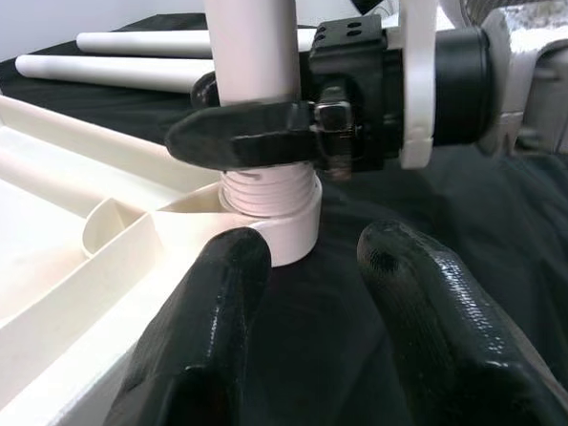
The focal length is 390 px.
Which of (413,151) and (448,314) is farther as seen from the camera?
(413,151)

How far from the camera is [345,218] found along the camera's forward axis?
25.3 centimetres

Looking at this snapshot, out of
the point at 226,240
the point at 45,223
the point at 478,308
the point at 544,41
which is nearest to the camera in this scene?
the point at 478,308

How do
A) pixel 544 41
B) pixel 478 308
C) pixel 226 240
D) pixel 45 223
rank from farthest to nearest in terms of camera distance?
pixel 45 223 → pixel 544 41 → pixel 226 240 → pixel 478 308

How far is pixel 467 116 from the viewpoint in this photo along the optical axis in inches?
5.69

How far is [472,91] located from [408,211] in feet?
0.41

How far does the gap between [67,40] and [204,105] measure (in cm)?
48.0

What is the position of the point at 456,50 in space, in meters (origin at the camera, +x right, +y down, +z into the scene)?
(0.063, -0.059, 0.139)

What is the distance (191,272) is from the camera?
7.6 centimetres

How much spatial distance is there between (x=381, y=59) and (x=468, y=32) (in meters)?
0.04

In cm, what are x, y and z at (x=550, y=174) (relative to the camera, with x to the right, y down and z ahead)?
(19.5, -2.8, 28.2)

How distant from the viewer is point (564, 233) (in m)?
0.23

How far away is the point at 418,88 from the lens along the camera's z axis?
0.441 ft

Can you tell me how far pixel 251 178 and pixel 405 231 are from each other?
4.10 inches

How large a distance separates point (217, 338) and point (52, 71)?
535mm

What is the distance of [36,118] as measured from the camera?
31.5 cm

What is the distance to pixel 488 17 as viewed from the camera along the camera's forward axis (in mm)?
142

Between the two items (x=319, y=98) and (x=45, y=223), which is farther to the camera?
(x=45, y=223)

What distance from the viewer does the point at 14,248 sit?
22.1 centimetres

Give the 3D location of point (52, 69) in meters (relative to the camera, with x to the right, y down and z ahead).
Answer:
(-0.288, -0.178, 0.472)

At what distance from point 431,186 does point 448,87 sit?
0.15 m

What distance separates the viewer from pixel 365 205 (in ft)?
0.86
